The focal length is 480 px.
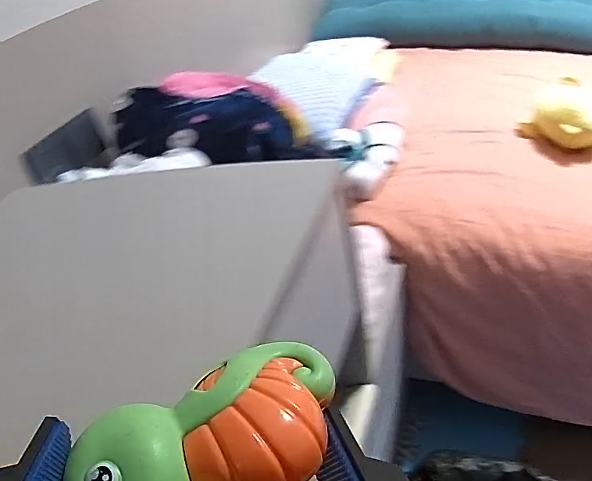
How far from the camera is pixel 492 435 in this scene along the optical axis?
92.9 cm

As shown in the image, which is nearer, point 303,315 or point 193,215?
point 303,315

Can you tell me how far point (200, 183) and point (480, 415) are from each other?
2.785ft

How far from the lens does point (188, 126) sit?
2.267 feet

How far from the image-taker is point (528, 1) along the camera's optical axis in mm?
1593

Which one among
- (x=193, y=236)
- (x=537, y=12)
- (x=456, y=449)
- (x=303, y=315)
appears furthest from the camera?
(x=537, y=12)

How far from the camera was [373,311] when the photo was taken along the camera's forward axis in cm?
70.3

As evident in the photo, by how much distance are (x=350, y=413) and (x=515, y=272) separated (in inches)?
15.25

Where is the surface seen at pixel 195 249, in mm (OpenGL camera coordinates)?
(-78, -7, -371)

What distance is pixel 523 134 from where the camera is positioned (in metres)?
1.03

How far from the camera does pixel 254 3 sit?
139.5cm

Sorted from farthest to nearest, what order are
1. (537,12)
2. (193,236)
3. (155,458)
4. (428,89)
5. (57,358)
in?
(537,12) → (428,89) → (193,236) → (57,358) → (155,458)

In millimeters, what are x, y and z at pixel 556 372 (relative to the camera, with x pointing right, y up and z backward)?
(508, -225, -793)

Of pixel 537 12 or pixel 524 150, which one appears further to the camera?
pixel 537 12

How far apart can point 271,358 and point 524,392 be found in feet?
2.96

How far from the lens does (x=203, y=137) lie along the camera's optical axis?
0.68 meters

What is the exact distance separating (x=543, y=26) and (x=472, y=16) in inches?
11.41

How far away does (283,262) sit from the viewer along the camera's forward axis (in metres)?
0.33

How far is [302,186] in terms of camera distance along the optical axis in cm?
42.1

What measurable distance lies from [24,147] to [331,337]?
1.780ft

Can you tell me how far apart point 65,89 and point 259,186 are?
0.49m

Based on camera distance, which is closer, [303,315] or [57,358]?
[57,358]

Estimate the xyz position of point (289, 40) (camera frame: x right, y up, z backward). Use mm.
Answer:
(4, 726, -1643)
